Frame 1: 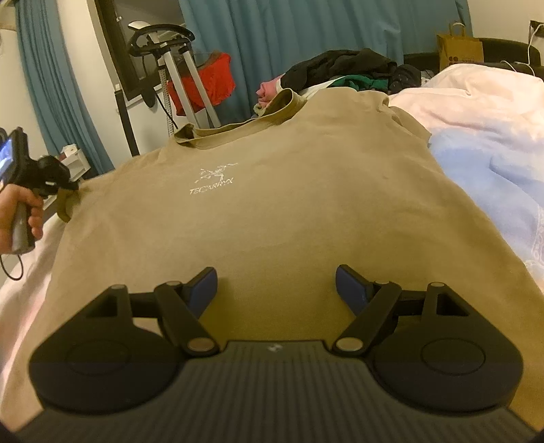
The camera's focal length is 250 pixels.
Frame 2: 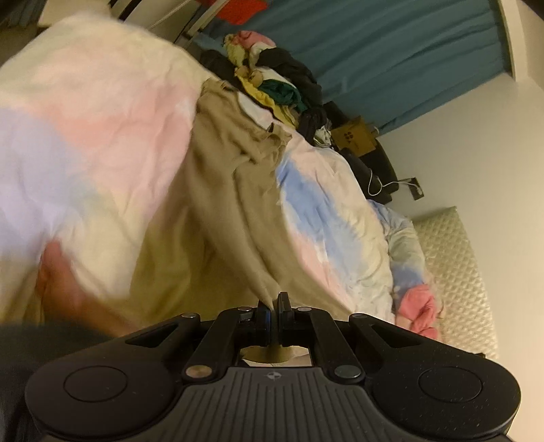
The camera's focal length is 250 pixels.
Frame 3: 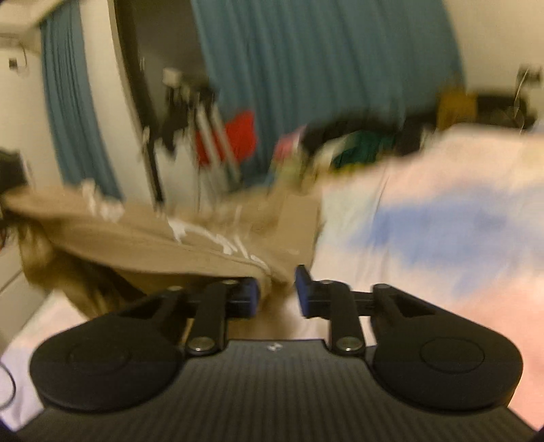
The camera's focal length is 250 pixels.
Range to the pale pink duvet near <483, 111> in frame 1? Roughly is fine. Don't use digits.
Ten inches
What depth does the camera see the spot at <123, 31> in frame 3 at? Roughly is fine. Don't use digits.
Fifty-three inches
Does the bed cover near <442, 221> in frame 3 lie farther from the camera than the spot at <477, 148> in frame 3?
No
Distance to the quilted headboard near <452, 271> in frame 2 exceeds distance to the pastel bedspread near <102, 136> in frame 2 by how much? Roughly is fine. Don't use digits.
Forty-two inches
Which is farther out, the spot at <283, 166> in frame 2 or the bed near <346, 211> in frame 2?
The bed near <346, 211> in frame 2
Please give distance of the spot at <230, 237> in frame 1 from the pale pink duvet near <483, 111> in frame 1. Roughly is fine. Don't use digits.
Fifteen inches
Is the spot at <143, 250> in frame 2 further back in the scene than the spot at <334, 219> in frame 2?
No
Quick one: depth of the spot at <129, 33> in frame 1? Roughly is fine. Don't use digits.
Forty-seven inches
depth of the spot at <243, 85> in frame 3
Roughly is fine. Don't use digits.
Fifty-three inches
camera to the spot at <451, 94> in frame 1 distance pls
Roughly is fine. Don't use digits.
Twelve inches
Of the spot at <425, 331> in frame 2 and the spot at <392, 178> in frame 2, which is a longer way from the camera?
The spot at <392, 178> in frame 2
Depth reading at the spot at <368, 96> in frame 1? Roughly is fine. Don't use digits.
Eleven inches
